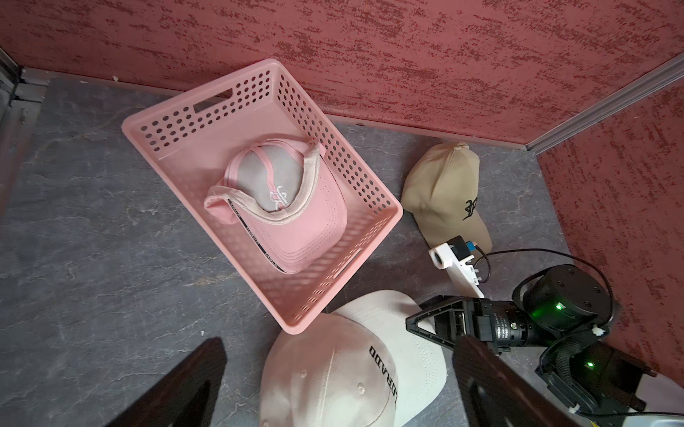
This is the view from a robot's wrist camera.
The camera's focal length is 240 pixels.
Prompt: Fingertips: closer than 200 millimeters to the pink cap located at <276, 191>?
Response: nope

Prompt: How big is the gap between the gripper tips and the brim located at <381, 310> in mm? Leave out the unit.
Response: 282

Prompt: to get to the pink basket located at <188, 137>, which way does the gripper go and how far on each axis
In mm, please.
Response: 244 to the left, 14 up and 337 forward

Prompt: The gripper needs to line up with the tan cap located at <440, 185>; what side-to-side move does that take in mm?
Response: 192 to the right

Prompt: What's the forward offset of the tan cap located at <440, 185> from the fingertips along the tool axis in mm? Leave out the unit.
Response: 365

